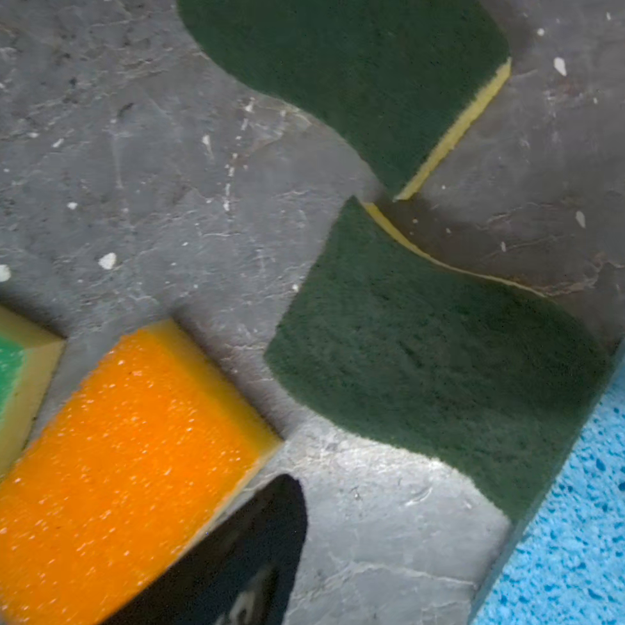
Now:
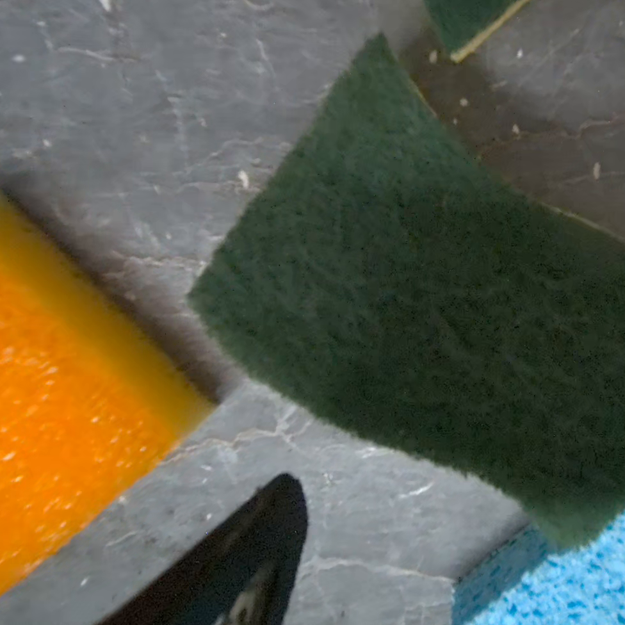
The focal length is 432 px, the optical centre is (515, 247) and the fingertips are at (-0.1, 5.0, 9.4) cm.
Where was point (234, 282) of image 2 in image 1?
[286, 343]
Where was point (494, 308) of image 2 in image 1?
[432, 338]
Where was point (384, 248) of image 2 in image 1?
[365, 310]
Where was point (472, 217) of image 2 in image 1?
[410, 284]
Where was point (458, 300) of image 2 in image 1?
[410, 336]
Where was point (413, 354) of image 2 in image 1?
[388, 375]
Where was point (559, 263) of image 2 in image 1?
[465, 303]
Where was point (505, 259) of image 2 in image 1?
[434, 306]
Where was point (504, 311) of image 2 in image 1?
[438, 339]
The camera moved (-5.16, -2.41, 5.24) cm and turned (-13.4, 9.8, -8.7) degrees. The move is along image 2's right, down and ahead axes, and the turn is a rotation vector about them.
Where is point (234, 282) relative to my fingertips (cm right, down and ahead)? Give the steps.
Same point in image 1: (286, 343)
Lens distortion: small, but non-square pixels can throw off triangulation
Estimated depth: about 9.0 cm
Right of the camera = (x - centre x) * depth / focal length = (234 - 515) * 9.0 / 432 = -5.9 cm
Down from the camera = (y - centre y) * depth / focal length = (282 - 247) * 9.0 / 432 = 0.7 cm
Offset = (right, down, depth) - fingertips = (-5.9, 0.7, 9.0) - (-0.1, 5.0, 9.4) = (-5.8, -4.3, -0.4) cm
Between the fingers? no
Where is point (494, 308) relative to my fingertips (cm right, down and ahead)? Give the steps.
Same point in image 1: (432, 338)
Lens distortion: small
Without the rotation = (432, 338) rotated by (13.4, -9.8, 8.7) degrees = (349, 218)
Disparity in x = 349 - 494 = -145 px
Pixels from centre = 349 - 515 = -166 px
Depth = (focal length * move right - pixels from centre * move ahead) / disparity = (432 * (-5.16) - (-166) * 5.24) / (-145) = (-2229.12 - (-869.84)) / (-145) = -1359.28 / (-145) = 9.4 cm
Right of the camera = (x - centre x) * depth / focal length = (494 - 515) * 9.4 / 432 = -0.5 cm
Down from the camera = (y - centre y) * depth / focal length = (308 - 247) * 9.4 / 432 = 1.3 cm
Offset = (right, down, depth) - fingertips = (-0.5, 1.3, 9.4) - (-0.1, 5.0, 9.4) = (-0.4, -3.7, 0.0) cm
Between the fingers? no
